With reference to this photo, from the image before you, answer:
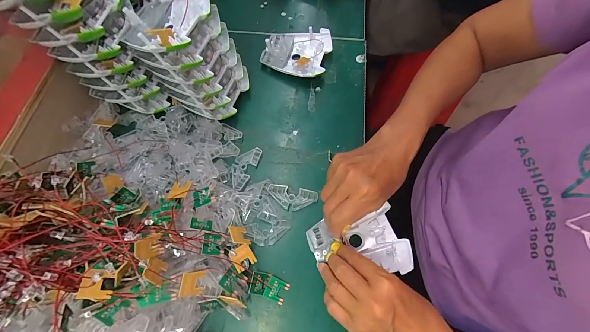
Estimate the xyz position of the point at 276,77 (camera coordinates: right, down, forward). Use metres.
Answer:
(-0.032, -0.151, 0.447)

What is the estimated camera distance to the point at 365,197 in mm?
261

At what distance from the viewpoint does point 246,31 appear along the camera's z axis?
19.06 inches

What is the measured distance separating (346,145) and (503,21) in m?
0.23

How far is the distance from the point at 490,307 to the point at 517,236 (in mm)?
108

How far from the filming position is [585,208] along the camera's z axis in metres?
0.21

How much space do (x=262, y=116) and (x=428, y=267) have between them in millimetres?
348

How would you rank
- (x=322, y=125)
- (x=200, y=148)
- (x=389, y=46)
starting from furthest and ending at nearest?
(x=389, y=46) > (x=322, y=125) > (x=200, y=148)

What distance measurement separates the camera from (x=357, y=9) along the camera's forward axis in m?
0.51

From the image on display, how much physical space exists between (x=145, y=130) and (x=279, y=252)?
0.873ft

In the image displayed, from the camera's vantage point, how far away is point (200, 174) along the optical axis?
1.148ft

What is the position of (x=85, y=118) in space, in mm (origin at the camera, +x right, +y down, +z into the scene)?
(-314, -71, 391)

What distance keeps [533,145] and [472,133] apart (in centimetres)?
15.0

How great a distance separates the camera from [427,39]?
712mm

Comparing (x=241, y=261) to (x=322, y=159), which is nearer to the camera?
(x=241, y=261)

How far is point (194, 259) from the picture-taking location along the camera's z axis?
0.979 ft

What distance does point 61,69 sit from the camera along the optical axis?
354 millimetres

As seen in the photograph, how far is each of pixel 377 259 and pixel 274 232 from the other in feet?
0.43

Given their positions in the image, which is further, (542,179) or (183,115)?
(183,115)

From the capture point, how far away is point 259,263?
324 millimetres

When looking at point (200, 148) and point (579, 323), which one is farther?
point (200, 148)

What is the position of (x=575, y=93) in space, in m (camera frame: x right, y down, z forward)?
(0.238, -0.062, 0.222)

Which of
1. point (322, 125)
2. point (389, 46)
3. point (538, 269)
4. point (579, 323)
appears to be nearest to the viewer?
point (579, 323)
